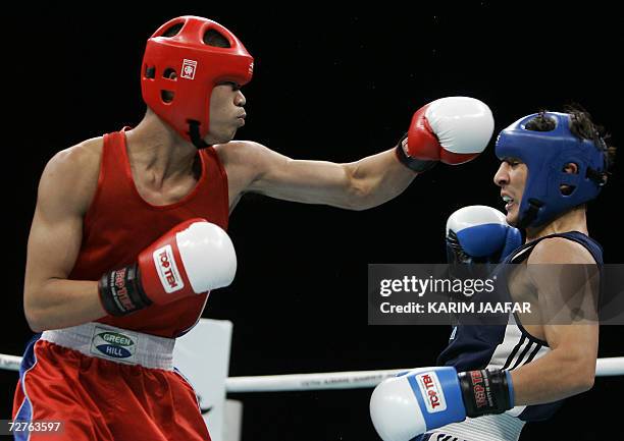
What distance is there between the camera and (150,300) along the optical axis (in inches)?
171

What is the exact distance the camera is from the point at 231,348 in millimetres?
10945

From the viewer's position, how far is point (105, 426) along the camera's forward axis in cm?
450

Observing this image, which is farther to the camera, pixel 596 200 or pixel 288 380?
pixel 596 200

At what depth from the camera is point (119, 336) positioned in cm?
475

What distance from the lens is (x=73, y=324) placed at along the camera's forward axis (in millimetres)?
4523

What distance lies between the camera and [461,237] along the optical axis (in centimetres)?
550

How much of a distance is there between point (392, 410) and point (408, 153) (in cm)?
129

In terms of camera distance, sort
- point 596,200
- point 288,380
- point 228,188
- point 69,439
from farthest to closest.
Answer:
point 596,200 > point 288,380 > point 228,188 > point 69,439

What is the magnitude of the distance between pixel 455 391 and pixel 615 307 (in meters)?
3.20

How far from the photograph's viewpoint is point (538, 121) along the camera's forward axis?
4.91 meters

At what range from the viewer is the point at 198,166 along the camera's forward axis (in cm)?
516

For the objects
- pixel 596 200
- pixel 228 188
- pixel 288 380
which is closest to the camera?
pixel 228 188

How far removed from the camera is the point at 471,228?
215 inches

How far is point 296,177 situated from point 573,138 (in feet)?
3.11

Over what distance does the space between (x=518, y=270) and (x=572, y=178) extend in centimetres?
29

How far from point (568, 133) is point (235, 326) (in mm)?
6370

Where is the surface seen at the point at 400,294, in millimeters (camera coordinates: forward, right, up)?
(6664, 324, -273)

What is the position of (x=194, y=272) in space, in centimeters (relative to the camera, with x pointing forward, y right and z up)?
(427, -28, -12)

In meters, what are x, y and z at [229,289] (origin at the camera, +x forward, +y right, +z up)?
(11.31, -0.51, -0.43)

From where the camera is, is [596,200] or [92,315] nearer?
[92,315]

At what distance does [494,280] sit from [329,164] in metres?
0.79

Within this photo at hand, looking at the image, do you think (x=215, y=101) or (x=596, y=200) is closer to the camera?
(x=215, y=101)
